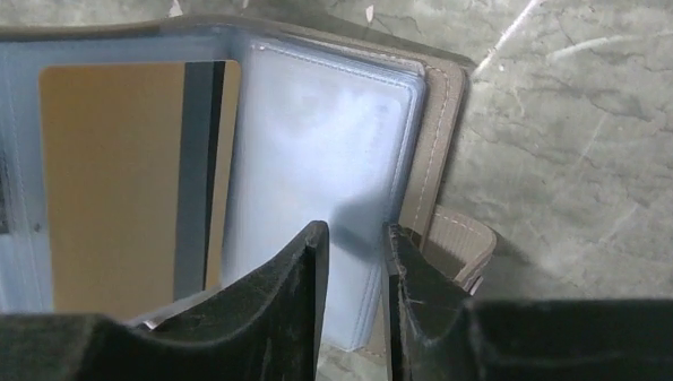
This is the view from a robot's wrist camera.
(1) Camera-wise, the point at (360, 292) or the point at (564, 184), which is closer? Format: JSON
Solution: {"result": "point at (564, 184)"}
(2) Find the depth of the point at (572, 227). Measure in cm. A rough figure will do. Format: JSON
Solution: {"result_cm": 13}
(3) how about the point at (638, 293), is it farther than 26 centimeters from the camera
Format: JSON
Solution: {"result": false}
(4) Kindly provide the distance between the point at (360, 292) and the point at (173, 102). Measure in cm. A rough figure will do. Format: JSON
Solution: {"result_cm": 8}
(5) Is it the point at (290, 360) or the point at (341, 94) that's closer to the camera? Format: JSON
Solution: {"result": "point at (290, 360)"}
(6) what's the real distance the point at (341, 94) to the point at (638, 293)
Measure in cm. A rough figure will do. Format: JSON
Solution: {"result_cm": 10}
(7) From the point at (572, 227), how far is the point at (290, 360) (cm)? A rough figure will do. Format: JSON
Solution: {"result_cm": 8}
(8) please estimate depth for the point at (173, 102)
Measure in cm. A rough figure will do. Format: JSON
Solution: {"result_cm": 14}
